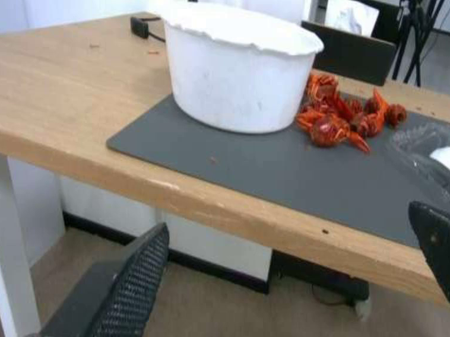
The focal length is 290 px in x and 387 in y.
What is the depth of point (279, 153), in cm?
35.0
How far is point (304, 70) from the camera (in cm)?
36.8
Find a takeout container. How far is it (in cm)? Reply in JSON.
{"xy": [240, 62], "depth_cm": 31.9}
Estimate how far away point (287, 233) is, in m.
0.256
